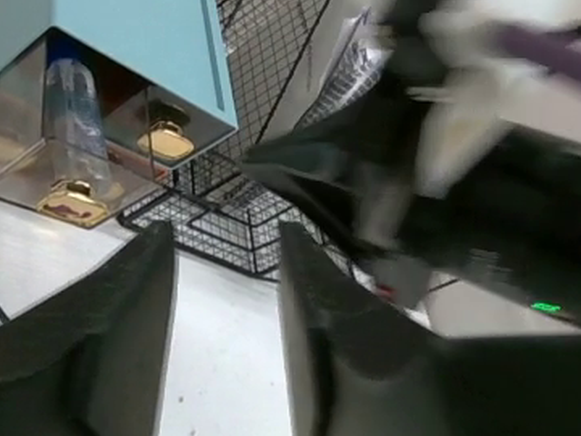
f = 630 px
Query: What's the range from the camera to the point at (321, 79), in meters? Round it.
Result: Close to 0.53 m.
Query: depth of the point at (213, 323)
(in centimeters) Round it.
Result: Around 58 cm.
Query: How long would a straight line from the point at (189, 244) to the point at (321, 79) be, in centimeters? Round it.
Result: Straight line: 20 cm.
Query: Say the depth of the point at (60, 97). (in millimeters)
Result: Approximately 343 mm.
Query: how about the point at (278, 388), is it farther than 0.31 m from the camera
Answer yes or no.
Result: yes
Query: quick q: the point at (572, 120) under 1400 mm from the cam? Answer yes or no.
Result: yes
